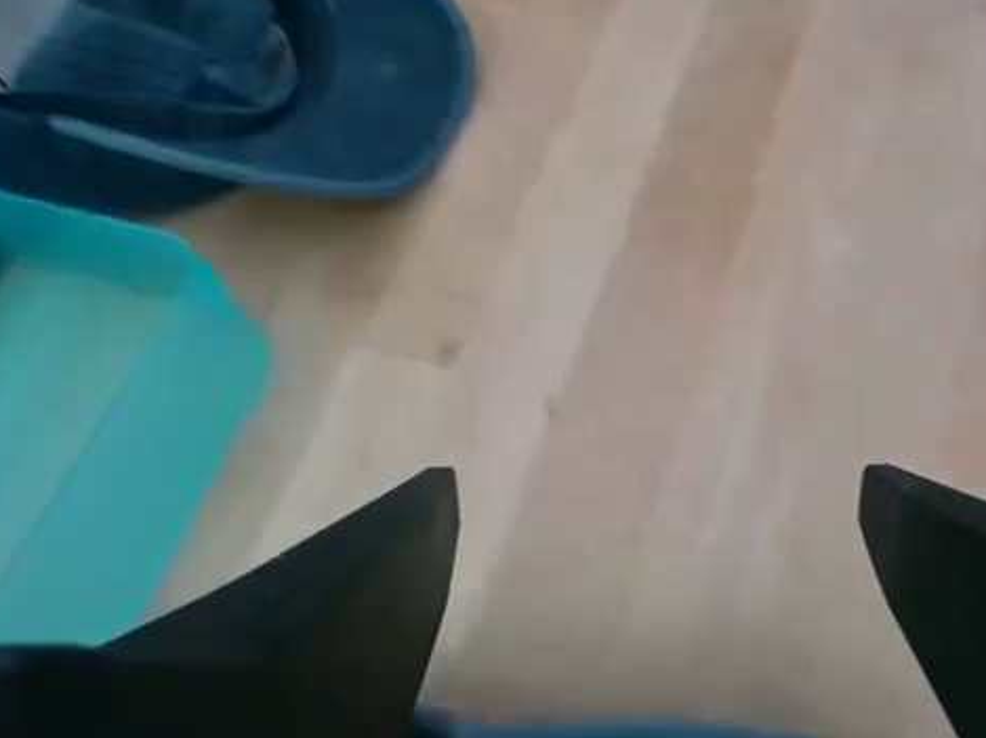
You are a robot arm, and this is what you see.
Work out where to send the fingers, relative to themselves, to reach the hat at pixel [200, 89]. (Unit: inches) left: 8.2; up: 2.8; forward: 10.8
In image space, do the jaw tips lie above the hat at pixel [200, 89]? no
